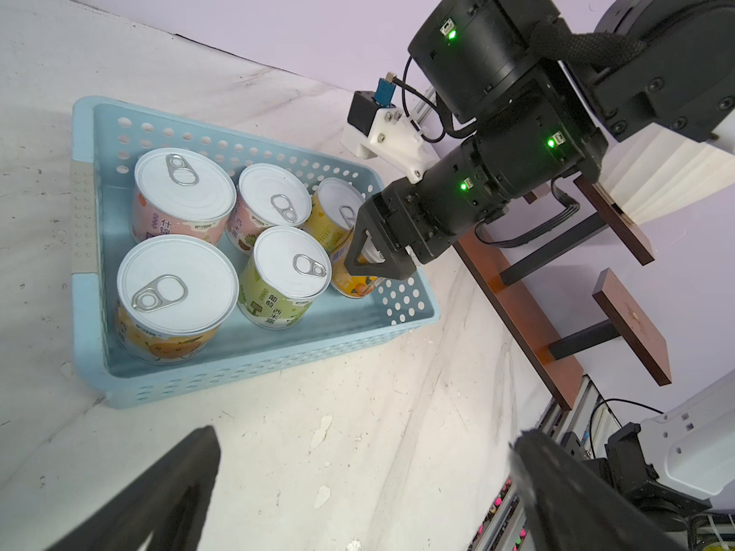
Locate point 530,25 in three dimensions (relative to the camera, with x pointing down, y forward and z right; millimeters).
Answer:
(-128, 167, 89)

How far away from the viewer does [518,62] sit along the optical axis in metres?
0.174

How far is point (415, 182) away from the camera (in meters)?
0.251

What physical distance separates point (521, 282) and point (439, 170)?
54.3 centimetres

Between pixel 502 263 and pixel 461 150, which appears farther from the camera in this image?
pixel 502 263

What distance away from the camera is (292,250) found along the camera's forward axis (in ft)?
0.963

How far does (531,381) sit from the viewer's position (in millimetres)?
542

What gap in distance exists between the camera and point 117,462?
0.206 metres

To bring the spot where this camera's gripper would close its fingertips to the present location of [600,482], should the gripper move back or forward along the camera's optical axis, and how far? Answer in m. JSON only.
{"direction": "back", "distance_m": 0.024}

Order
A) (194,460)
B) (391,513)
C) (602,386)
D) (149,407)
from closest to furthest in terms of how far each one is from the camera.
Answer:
(194,460) < (149,407) < (391,513) < (602,386)

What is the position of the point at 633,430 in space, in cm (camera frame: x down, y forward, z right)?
(17.0, 36.2, 31.3)

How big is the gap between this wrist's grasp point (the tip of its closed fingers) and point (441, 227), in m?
0.188

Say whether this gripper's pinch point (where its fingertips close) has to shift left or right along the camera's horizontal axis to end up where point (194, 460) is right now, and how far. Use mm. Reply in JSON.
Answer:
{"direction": "left", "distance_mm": 49}

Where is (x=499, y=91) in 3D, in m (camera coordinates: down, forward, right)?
(-0.101, 0.178, 0.077)

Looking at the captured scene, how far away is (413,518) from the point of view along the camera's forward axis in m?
0.301

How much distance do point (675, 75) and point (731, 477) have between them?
1.201ft

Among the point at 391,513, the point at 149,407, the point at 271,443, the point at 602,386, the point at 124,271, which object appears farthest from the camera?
the point at 602,386

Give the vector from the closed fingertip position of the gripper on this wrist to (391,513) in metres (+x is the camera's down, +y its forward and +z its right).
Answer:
(0.158, 0.195, 0.021)

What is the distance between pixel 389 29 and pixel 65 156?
0.572 metres

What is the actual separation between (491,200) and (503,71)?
0.250 ft

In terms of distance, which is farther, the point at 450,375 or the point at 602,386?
the point at 602,386

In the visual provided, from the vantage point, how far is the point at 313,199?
0.362 m

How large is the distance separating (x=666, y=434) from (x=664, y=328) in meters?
0.359

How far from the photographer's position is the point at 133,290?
20.2 centimetres

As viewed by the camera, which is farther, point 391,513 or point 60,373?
point 391,513

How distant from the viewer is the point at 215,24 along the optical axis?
451mm

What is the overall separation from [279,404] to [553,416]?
1.597 ft
